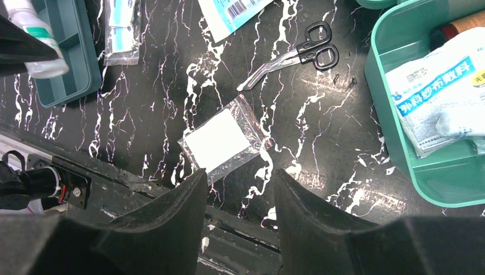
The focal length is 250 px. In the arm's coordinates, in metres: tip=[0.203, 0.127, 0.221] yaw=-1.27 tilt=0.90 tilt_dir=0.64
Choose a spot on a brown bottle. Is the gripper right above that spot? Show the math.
Brown bottle: at (445, 31)
Where the gripper would land: (298, 147)
Error right in the picture ~ 0.149 m
Error up in the picture ~ 0.120 m
Picture right, in the arm's axes = (cos(yaw), sin(yaw)) = (cos(-1.27), sin(-1.27)) = (0.296, -0.955)
Picture up, in the arm's axes = (-sin(yaw), cos(yaw)) = (0.955, 0.296)
Move = error right * picture right + error up * picture up = 0.149 * (0.296, -0.955) + 0.120 * (0.955, 0.296) = (0.159, -0.107) m
New position = tip + move = (0.203, 0.127) + (0.159, -0.107) = (0.362, 0.020) m
Distance to move = sqrt(0.159**2 + (-0.107)**2) = 0.192 m
Lined up (within 0.02 m)? 0.192 >= 0.02, so no
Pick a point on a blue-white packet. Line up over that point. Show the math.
Blue-white packet: at (227, 14)
Where the gripper would land: (298, 147)
Error right in the picture ~ -0.099 m
Error up in the picture ~ 0.193 m
Picture right, in the arm's axes = (cos(yaw), sin(yaw)) = (cos(-1.27), sin(-1.27)) = (0.296, -0.955)
Picture up, in the arm's axes = (-sin(yaw), cos(yaw)) = (0.955, 0.296)
Move = error right * picture right + error up * picture up = -0.099 * (0.296, -0.955) + 0.193 * (0.955, 0.296) = (0.155, 0.152) m
New position = tip + move = (0.203, 0.127) + (0.155, 0.152) = (0.358, 0.279) m
Distance to move = sqrt(0.155**2 + 0.152**2) = 0.217 m
Already lined up (within 0.02 m)? 0.217 >= 0.02, so no
